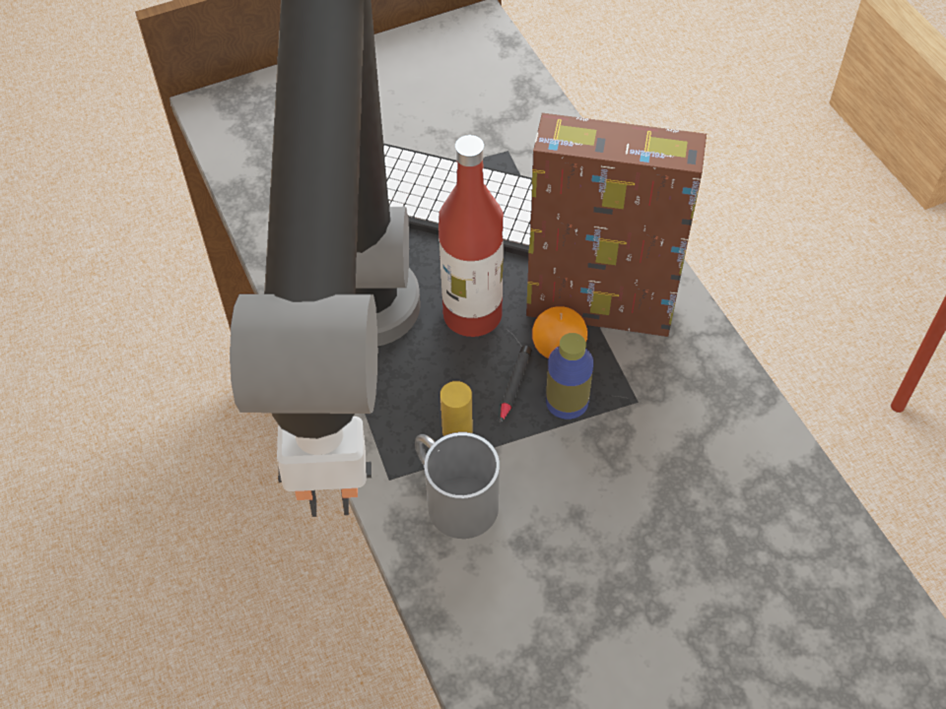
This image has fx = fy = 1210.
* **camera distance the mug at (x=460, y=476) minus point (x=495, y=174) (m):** -0.26
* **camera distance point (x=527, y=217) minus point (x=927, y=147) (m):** -0.96
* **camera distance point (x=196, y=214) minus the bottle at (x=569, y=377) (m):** 0.61
